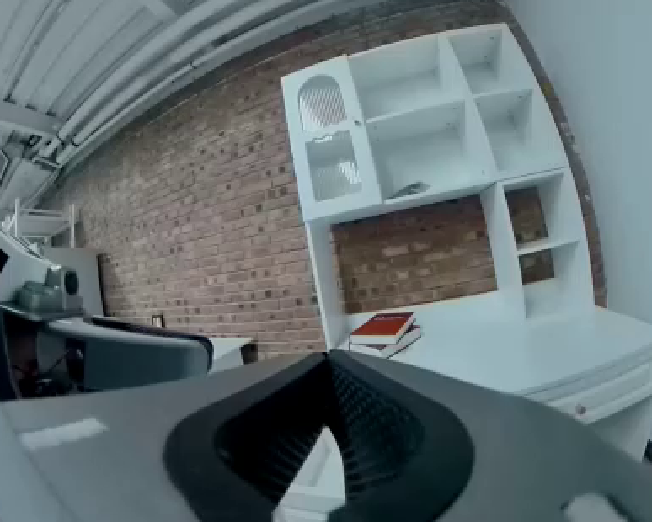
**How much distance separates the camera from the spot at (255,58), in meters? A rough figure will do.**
1.31

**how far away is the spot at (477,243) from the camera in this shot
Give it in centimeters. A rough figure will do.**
104

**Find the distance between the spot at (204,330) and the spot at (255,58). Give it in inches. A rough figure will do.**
71

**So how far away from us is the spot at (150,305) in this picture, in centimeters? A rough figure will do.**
170

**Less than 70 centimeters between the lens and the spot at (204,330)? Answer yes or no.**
no

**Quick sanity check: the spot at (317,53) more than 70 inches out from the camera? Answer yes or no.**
no

